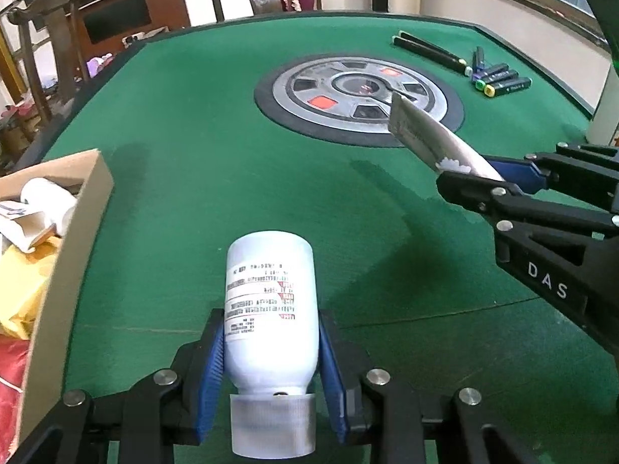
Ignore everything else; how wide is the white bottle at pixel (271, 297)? 3.1 centimeters.
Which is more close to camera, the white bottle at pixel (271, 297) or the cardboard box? The white bottle.
